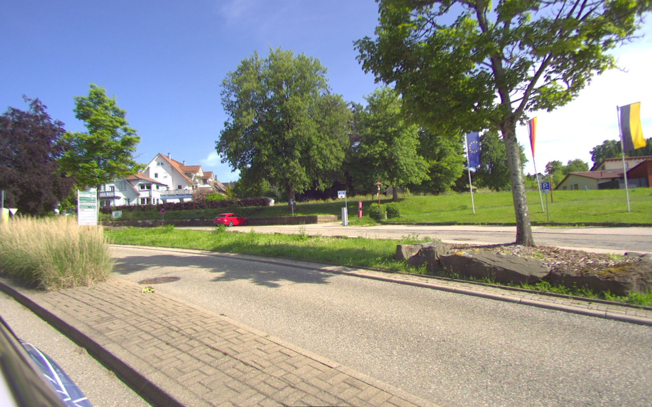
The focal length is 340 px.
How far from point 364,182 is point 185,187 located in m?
53.5

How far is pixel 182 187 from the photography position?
79.5 meters

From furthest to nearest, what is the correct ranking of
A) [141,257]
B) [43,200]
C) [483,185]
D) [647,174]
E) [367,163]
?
[483,185] > [647,174] > [43,200] > [367,163] > [141,257]

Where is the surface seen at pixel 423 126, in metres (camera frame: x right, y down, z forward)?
(2.70, -1.95, 8.91)

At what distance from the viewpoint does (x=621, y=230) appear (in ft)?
59.6

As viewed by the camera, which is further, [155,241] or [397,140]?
[397,140]

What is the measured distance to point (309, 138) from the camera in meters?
36.4

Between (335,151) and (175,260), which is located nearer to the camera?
(175,260)

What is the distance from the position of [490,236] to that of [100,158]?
25.5 m

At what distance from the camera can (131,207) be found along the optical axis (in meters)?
57.5

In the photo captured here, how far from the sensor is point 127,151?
23.6 metres

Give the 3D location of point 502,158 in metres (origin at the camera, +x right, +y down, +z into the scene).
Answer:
(38.00, -8.97, 71.03)

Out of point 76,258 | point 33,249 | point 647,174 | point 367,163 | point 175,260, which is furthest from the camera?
point 647,174

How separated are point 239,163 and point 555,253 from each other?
127 feet

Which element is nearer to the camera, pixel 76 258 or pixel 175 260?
pixel 76 258

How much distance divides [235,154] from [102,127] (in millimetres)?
17877

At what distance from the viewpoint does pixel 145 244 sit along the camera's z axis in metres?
15.1

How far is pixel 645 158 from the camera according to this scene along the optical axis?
6176 centimetres

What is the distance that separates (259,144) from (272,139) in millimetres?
1487

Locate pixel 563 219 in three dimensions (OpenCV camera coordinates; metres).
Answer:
(16.63, 1.17, 23.20)

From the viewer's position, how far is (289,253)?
9.75m

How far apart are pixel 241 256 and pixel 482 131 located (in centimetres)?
754

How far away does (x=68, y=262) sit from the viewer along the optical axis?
5933 mm
